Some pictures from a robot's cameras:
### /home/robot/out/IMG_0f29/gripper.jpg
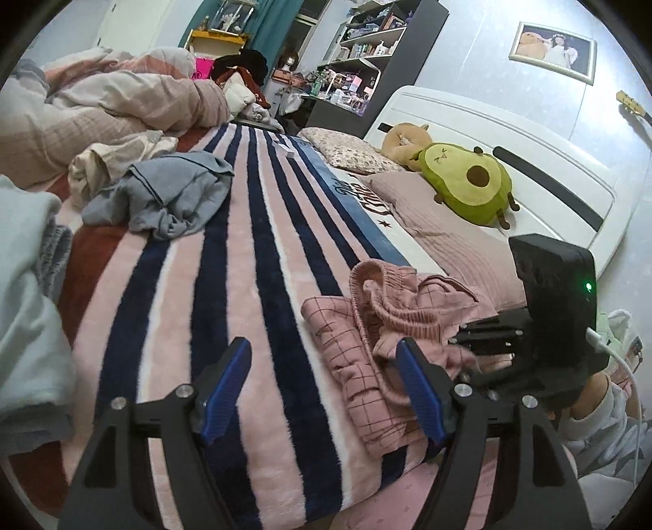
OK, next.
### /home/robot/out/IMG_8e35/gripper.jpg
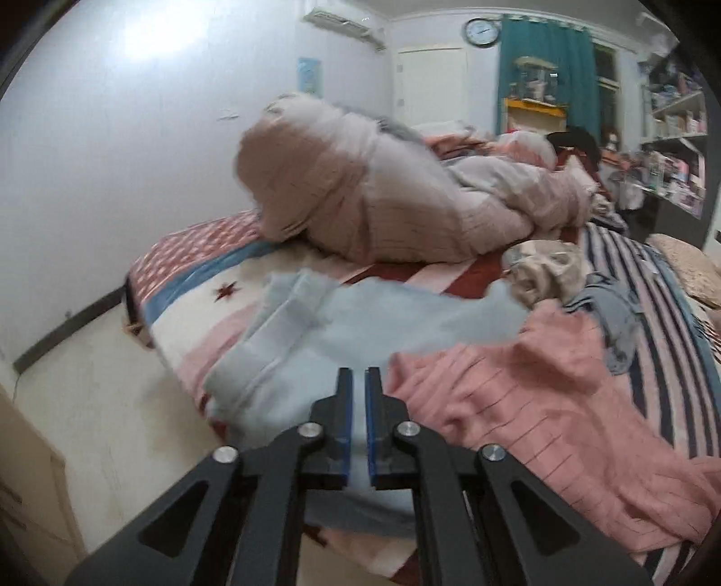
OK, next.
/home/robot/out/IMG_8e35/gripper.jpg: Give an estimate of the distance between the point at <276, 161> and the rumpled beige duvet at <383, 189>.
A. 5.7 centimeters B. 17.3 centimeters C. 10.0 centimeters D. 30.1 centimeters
B.
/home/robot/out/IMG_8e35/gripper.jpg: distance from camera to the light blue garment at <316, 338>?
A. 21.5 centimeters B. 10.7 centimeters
A.
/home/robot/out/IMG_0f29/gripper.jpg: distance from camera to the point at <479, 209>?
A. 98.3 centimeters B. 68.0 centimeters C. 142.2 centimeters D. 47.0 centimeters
B.
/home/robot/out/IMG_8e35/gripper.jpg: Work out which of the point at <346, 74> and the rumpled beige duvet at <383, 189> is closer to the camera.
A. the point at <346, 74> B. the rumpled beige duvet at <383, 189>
B.
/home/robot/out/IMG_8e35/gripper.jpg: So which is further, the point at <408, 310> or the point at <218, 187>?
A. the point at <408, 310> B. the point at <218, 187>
B.
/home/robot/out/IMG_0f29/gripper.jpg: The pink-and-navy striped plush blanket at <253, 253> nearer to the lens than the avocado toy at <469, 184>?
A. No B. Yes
B.
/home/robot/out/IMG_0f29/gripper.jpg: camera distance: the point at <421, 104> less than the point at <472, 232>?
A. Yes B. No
B.
